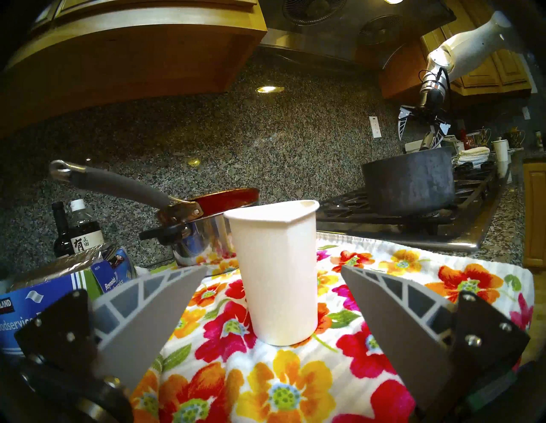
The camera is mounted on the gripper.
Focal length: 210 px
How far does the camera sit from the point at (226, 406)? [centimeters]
11.0
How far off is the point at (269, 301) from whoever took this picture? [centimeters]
15.0
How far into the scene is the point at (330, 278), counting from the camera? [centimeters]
24.9
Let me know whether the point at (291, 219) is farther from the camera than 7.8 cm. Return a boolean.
True
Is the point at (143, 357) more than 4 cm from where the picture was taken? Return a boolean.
True
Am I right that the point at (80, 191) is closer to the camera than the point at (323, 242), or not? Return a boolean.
False
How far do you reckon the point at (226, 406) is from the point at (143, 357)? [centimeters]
8.3
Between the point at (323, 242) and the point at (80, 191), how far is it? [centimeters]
59.0
